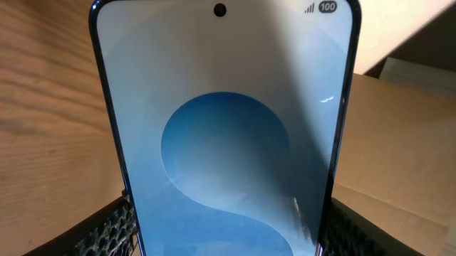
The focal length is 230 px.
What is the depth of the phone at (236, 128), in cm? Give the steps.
Actual size ≈ 7.7 cm
Endpoints: (112, 128), (341, 128)
Size in the image = 341 - 112 = 229 px
Distance from the camera = focal length · actual size / size in the image = 230 · 7.7 / 229 = 7.7 cm
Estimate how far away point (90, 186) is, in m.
0.274
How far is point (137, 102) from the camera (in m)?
0.076
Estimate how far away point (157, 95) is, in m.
0.075
